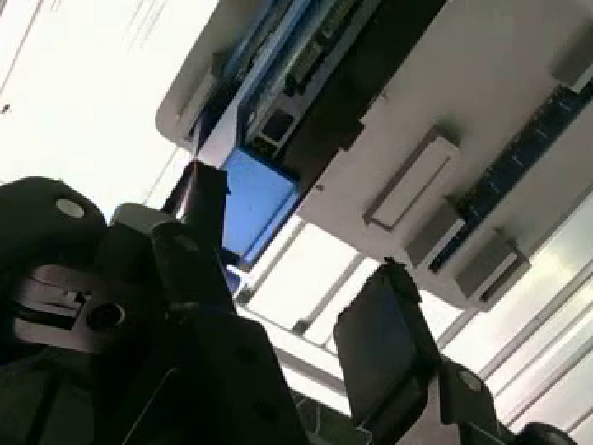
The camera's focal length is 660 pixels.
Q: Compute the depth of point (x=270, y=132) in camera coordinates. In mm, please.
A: It's roughly 175mm from the lens.
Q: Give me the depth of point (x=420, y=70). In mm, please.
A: Depth: 320mm.
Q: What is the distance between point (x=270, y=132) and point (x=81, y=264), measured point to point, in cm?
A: They're about 8.3cm apart.
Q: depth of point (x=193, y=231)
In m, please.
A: Depth: 0.119m.
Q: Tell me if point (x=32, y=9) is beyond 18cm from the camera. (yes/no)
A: Yes
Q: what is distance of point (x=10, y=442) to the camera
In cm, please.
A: Looks like 122.2cm.
